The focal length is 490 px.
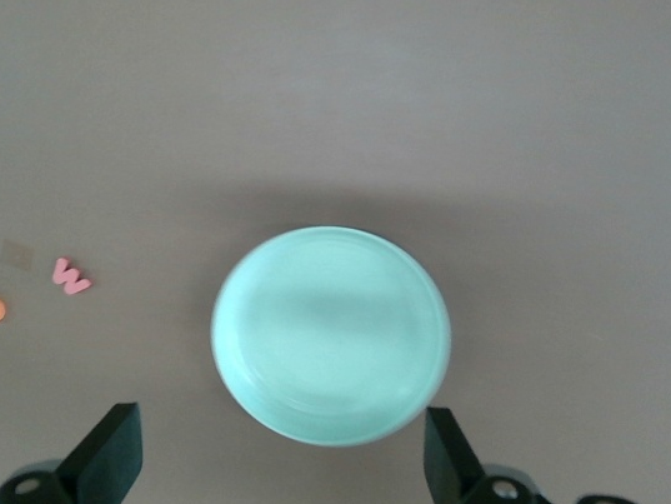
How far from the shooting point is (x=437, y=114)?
1.276 feet

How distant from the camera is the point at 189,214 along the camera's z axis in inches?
16.44

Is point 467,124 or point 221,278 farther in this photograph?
point 221,278

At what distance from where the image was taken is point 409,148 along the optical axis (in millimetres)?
396

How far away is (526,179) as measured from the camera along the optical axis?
1.305 ft

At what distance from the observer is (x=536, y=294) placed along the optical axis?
420 millimetres

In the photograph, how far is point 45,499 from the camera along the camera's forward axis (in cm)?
10.1

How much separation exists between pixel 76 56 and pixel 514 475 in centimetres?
54.0

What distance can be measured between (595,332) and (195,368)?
35.9cm

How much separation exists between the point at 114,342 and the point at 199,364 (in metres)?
0.084

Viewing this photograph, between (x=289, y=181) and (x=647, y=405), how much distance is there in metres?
0.373

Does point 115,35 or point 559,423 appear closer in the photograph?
point 115,35

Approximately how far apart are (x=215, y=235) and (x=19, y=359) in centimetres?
23.8

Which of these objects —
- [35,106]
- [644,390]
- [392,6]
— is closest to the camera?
[392,6]

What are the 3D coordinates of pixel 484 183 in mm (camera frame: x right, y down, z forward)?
(122, -57, 400)

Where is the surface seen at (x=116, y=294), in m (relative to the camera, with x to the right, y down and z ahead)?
(-0.202, 0.039, 0.438)

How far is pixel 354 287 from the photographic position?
422mm

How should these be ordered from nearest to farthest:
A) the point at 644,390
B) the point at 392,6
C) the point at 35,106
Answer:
1. the point at 392,6
2. the point at 35,106
3. the point at 644,390

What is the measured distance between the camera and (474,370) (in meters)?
0.439

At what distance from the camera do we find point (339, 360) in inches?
17.23

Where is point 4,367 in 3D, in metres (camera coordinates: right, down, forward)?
(-0.324, 0.113, 0.461)

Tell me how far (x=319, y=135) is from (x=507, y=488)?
13.02 inches

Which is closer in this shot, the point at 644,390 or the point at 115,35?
the point at 115,35
